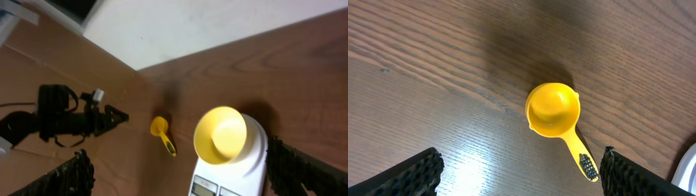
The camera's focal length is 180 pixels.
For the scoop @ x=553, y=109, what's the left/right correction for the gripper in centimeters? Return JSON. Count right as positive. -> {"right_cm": 4.1}
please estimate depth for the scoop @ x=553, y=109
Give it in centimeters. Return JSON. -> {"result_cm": 23.3}
